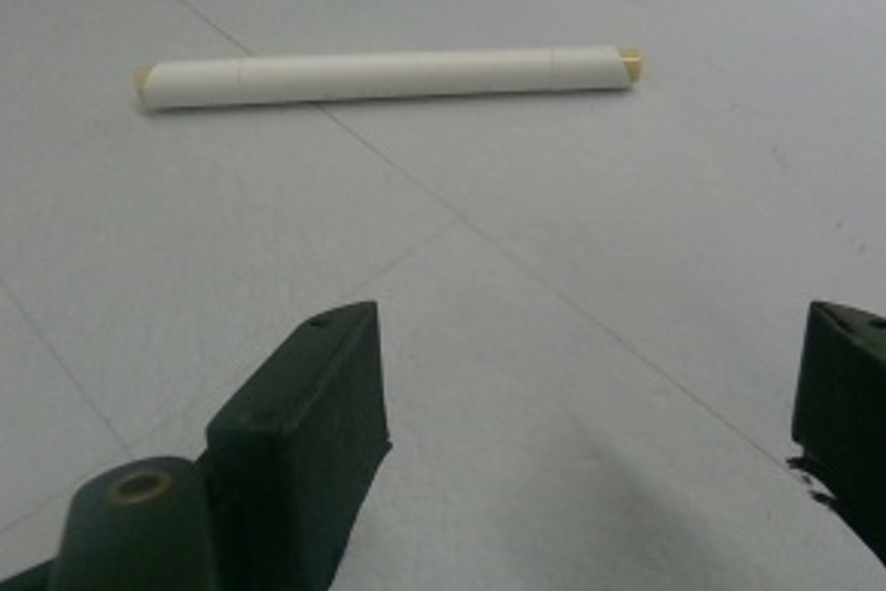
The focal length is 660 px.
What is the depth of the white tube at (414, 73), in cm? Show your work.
Real size ≈ 14.7 cm
Endpoints: (138, 86), (640, 64)
Apparent size = √((640 - 138)² + (86 - 64)²) = 502 px
Distance from the camera = focal length · real size / apparent size = 660 · 14.7 / 502 = 19.3 cm
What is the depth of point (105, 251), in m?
0.162
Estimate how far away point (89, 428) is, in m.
0.136
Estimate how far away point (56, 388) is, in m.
0.140
